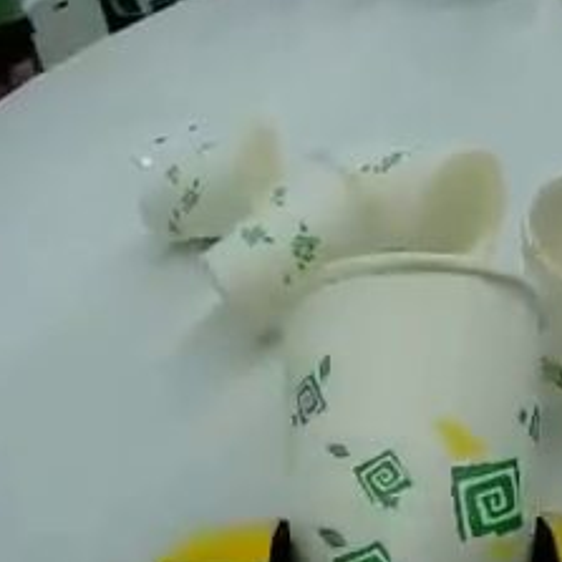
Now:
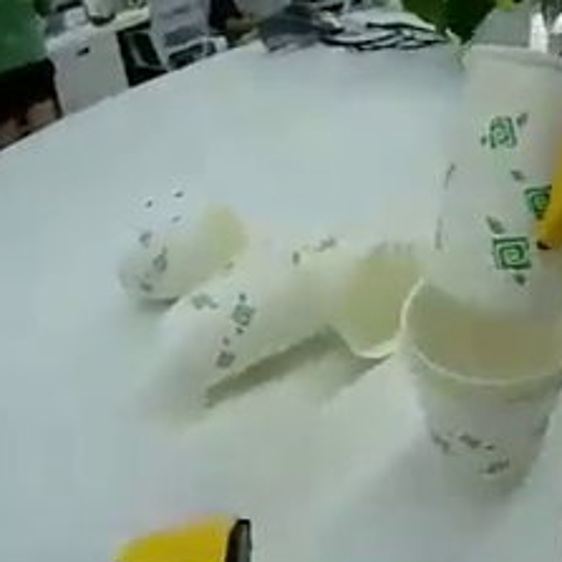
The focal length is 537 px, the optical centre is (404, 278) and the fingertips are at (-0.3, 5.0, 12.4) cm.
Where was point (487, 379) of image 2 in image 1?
out of view
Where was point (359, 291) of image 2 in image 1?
[436, 208]
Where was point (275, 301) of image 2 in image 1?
[340, 228]
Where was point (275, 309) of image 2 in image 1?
[340, 237]
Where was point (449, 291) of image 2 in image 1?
out of view
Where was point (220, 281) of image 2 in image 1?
[271, 211]
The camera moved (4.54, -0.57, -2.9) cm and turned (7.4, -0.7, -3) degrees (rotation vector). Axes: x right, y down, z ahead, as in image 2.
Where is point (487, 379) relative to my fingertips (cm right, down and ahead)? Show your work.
Same point in image 1: out of view, so can't triangulate
Depth by eye ≈ 19.3 cm
Right of the camera = (x - centre x) × depth / focal length = (487 - 404) × 19.3 / 537 = 3.0 cm
Down from the camera = (y - centre y) × depth / focal length = (379 - 278) × 19.3 / 537 = 3.6 cm
Offset = (right, down, depth) - fingertips = (3.0, 3.6, 19.3) - (-0.3, 5.0, 12.4) = (3.3, -1.4, 6.9) cm
Between the fingers? no
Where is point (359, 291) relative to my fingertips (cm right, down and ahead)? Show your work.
Same point in image 1: (436, 208)
Lens distortion: small
Without the rotation = (436, 208) rotated by (-7.4, 0.7, 3) degrees = (444, 280)
Shift in x = 444 - 359 = 85 px
Pixels from centre = 444 - 404 = 40 px
Depth = (focal length × move right - pixels from centre × move ahead) / shift = (537 × 4.54 - 40 × (-2.9)) / 85 = (2437.98 - (-116)) / 85 = 2553.98 / 85 = 30.0 cm
Right of the camera = (x - centre x) × depth / focal length = (359 - 404) × 30.0 / 537 = -2.5 cm
Down from the camera = (y - centre y) × depth / focal length = (291 - 278) × 30.0 / 537 = 0.7 cm
Offset = (right, down, depth) - fingertips = (-2.5, 0.7, 30.0) - (-0.3, 5.0, 12.4) = (-2.2, -4.3, 17.6) cm
Between the fingers? no
